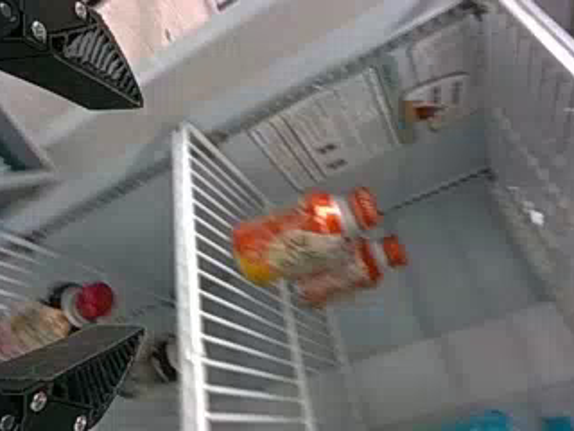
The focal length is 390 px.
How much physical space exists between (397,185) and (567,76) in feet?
1.05

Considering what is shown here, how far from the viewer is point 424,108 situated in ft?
1.41

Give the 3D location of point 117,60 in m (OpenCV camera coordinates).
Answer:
(-0.064, -0.058, 0.144)

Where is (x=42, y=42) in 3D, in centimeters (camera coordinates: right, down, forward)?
(-7.1, -5.0, 11.1)

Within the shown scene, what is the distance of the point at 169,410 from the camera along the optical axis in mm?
604

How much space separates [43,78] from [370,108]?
1.129 feet

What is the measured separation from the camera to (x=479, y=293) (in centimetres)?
51.3

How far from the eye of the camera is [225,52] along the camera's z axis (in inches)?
13.31

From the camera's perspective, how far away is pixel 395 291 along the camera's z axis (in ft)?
1.84

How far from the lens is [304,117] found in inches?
16.27

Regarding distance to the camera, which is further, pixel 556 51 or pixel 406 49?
pixel 406 49

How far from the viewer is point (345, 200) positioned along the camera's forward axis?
0.34 meters

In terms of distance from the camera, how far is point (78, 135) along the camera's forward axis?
14.82 inches

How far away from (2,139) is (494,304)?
56.3 centimetres

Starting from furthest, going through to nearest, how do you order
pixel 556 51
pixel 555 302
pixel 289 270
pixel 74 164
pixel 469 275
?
1. pixel 469 275
2. pixel 555 302
3. pixel 74 164
4. pixel 289 270
5. pixel 556 51

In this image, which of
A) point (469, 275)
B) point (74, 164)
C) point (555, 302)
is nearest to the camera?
point (74, 164)

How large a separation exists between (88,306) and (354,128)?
336 millimetres

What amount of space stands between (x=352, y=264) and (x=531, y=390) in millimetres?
252

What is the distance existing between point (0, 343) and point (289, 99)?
0.39 m

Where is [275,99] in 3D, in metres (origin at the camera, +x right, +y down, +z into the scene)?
(-0.012, -0.115, 0.387)

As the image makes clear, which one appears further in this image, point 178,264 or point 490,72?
point 490,72

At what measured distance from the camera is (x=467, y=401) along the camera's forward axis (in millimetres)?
464
